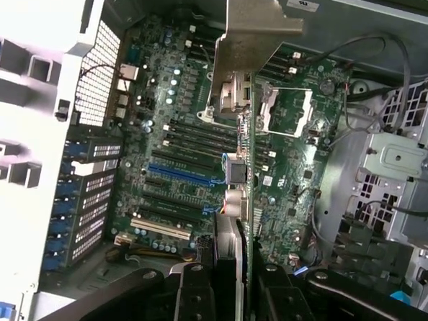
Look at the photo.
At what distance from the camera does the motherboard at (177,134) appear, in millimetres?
~396 millimetres
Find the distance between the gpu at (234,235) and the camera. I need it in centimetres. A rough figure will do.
~13 centimetres
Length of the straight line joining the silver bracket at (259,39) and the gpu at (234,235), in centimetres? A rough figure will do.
~8 centimetres
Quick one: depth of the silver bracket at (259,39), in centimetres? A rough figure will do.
~9 centimetres
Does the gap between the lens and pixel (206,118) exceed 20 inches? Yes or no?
no
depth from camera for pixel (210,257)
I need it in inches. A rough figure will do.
~5 inches
